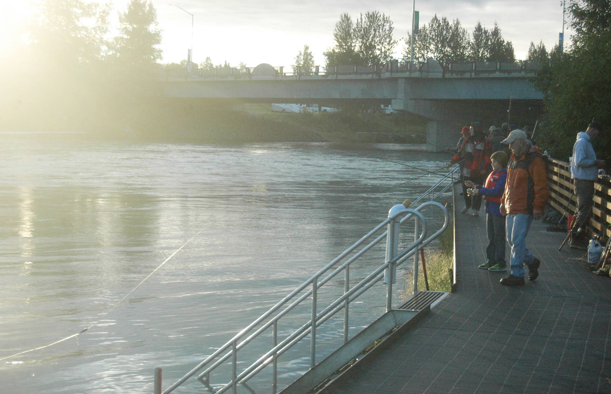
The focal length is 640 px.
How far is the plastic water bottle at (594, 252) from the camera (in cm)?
873.4
